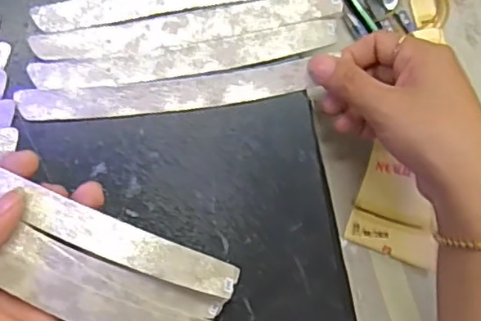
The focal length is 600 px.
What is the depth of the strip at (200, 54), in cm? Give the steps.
Edge pixels: (31, 81), (336, 36)
Actual size ~ 18.6 cm
Size in pixels = sqrt((336 - 31)**2 + (81 - 36)**2) = 308 px
Distance = focal length * actual size / size in pixels = 600 * 18.6 / 308 = 36.2 cm
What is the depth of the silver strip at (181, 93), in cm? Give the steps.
Edge pixels: (17, 110), (309, 78)
Actual size ~ 17.6 cm
Size in pixels = sqrt((309 - 17)**2 + (110 - 78)**2) = 294 px
Distance = focal length * actual size / size in pixels = 600 * 17.6 / 294 = 35.9 cm
